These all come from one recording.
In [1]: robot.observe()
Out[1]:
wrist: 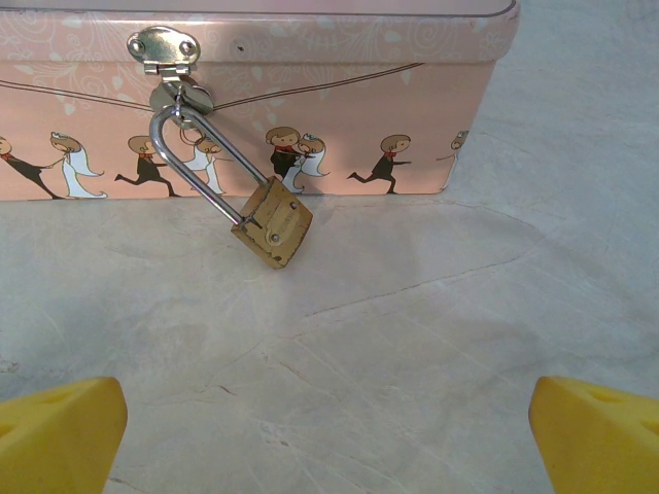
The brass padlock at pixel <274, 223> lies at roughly 16 cm from the camera.
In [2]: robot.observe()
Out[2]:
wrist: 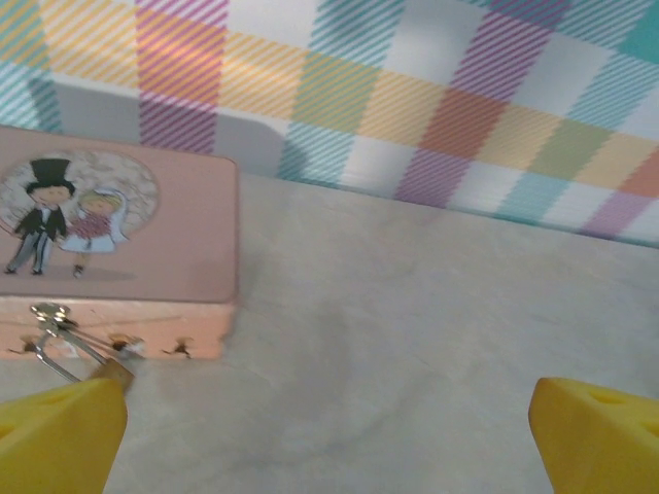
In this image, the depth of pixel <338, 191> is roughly 56 cm.
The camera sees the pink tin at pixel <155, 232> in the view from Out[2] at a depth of 32 cm.
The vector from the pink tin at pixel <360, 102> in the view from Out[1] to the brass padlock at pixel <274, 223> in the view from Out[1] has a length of 6 cm.
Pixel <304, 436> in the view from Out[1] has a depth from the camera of 13 cm.
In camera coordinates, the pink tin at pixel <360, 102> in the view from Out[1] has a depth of 15 cm.
